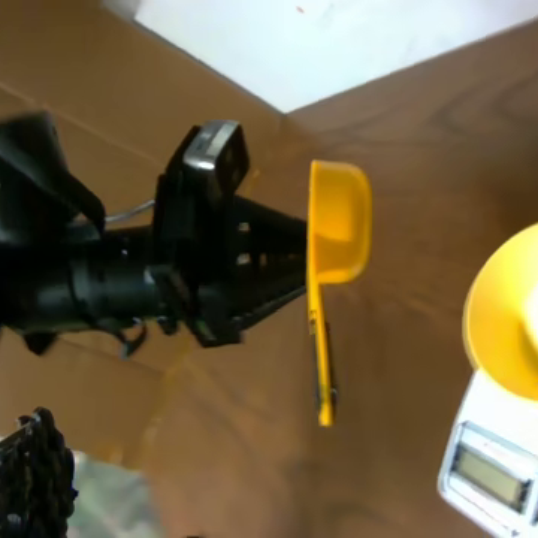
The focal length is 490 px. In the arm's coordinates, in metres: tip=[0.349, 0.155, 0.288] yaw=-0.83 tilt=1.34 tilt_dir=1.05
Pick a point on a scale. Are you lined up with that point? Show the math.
Scale: pixel (495, 486)
Where the gripper would land if lowered straight down: right of the image
Gap right in the image ≈ -0.120 m
Gap up in the image ≈ 0.084 m
Image right, in the arm's axes = (cos(yaw), sin(yaw)) = (cos(-0.83), sin(-0.83)) = (0.675, -0.738)
Image up, in the arm's axes = (-sin(yaw), cos(yaw)) = (0.738, 0.675)
Move = gap right × image right + gap up × image up = -0.120 × (0.675, -0.738) + 0.084 × (0.738, 0.675) = (-0.019, 0.145) m
Target = tip + move = (0.349, 0.155) + (-0.019, 0.145) = (0.330, 0.300) m
Distance to move = √((-0.019)² + 0.145²) = 0.146 m
Lined up (within 0.02 m)? 0.146 ≥ 0.02, so no
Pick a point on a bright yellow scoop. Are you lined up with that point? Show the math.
Bright yellow scoop: pixel (339, 189)
Where the gripper would land if lowered straight down: right of the image
Gap right in the image ≈ -0.023 m
Gap up in the image ≈ 0.142 m
Image right, in the arm's axes = (cos(yaw), sin(yaw)) = (cos(-0.83), sin(-0.83)) = (0.675, -0.738)
Image up, in the arm's axes = (-sin(yaw), cos(yaw)) = (0.738, 0.675)
Move = gap right × image right + gap up × image up = -0.023 × (0.675, -0.738) + 0.142 × (0.738, 0.675) = (0.089, 0.113) m
Target = tip + move = (0.349, 0.155) + (0.089, 0.113) = (0.438, 0.268) m
Distance to move = √(0.089² + 0.113²) = 0.144 m
Lined up (within 0.02 m)? 0.144 ≥ 0.02, so no
